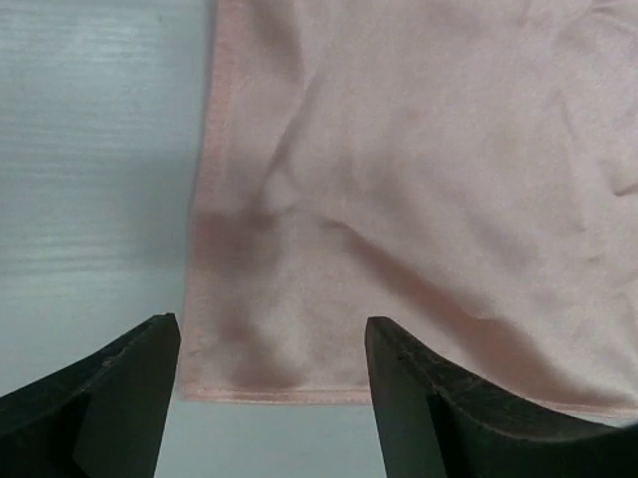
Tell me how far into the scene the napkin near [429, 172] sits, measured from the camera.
~0.194 m.

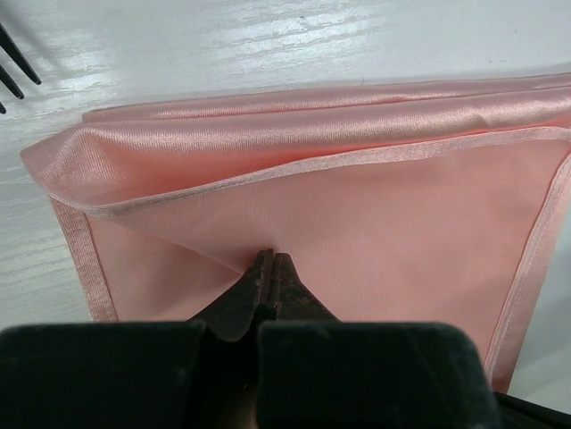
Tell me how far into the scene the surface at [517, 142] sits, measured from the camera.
~0.168 m.

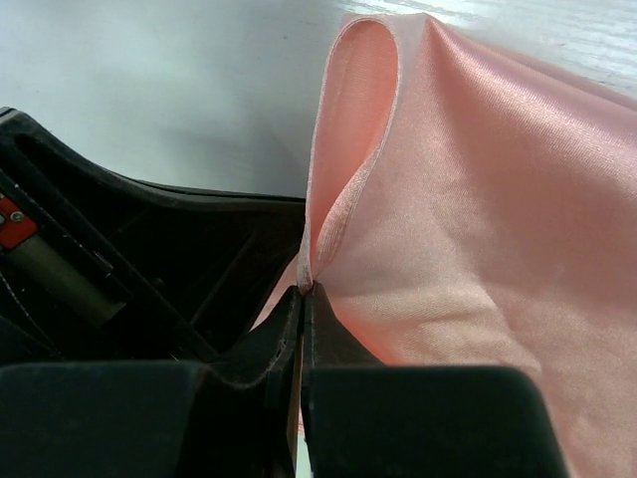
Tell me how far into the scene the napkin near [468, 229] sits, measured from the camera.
~0.156 m.

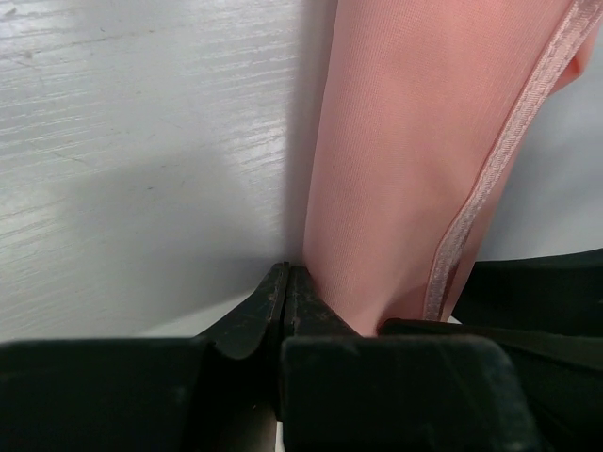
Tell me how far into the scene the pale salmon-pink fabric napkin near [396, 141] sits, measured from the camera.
~0.121 m.

